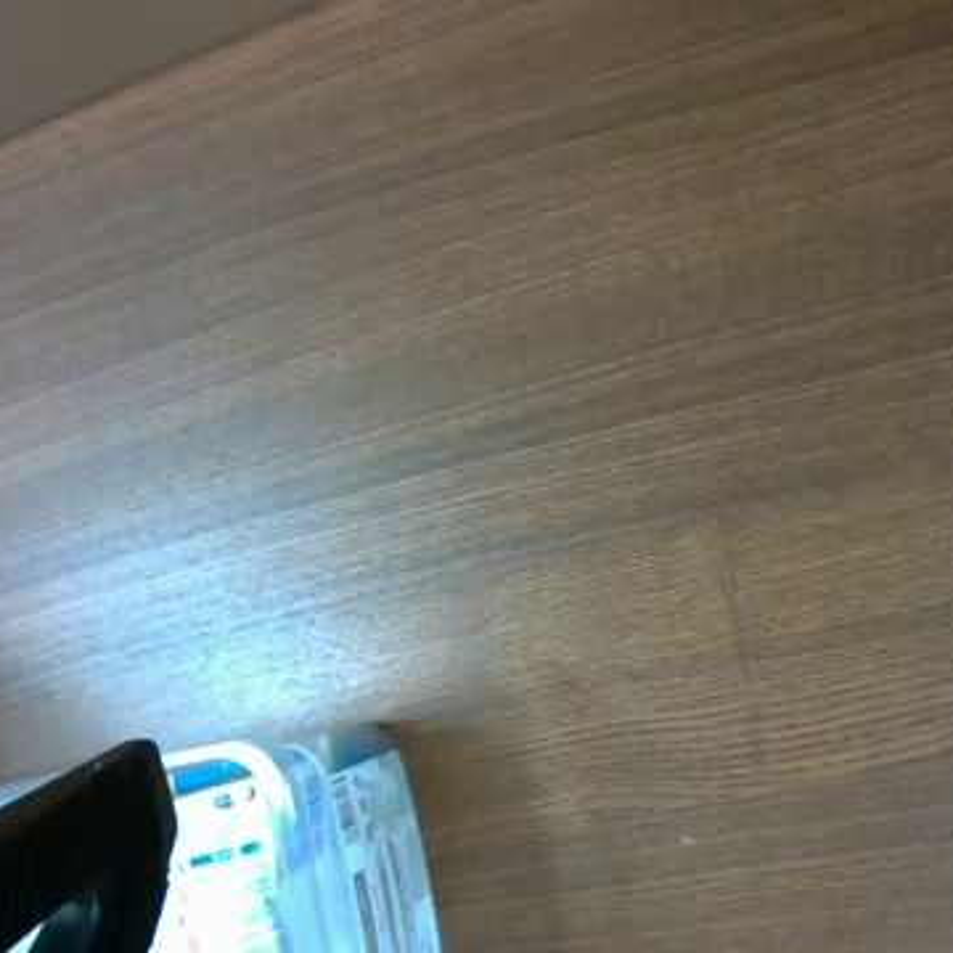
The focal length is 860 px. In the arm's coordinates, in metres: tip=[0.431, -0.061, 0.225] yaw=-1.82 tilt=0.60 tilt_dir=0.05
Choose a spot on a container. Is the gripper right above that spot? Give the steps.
Container: pixel (297, 856)
Going straight down, the gripper lands at: (729, 656)
Error right in the image ≈ -0.132 m
Error up in the image ≈ -0.061 m
Image right, in the arm's axes = (cos(yaw), sin(yaw)) = (cos(-1.82), sin(-1.82)) = (-0.247, -0.969)
Image up, in the arm's axes = (-sin(yaw), cos(yaw)) = (0.969, -0.247)
Move = error right × image right + error up × image up = -0.132 × (-0.247, -0.969) + (-0.061) × (0.969, -0.247) = (-0.027, 0.143) m
Goal = tip + move = (0.431, -0.061) + (-0.027, 0.143) = (0.404, 0.082) m
Length of the move = √((-0.027)² + 0.143²) = 0.146 m
Lined up (within 0.02 m)? 0.146 ≥ 0.02, so no
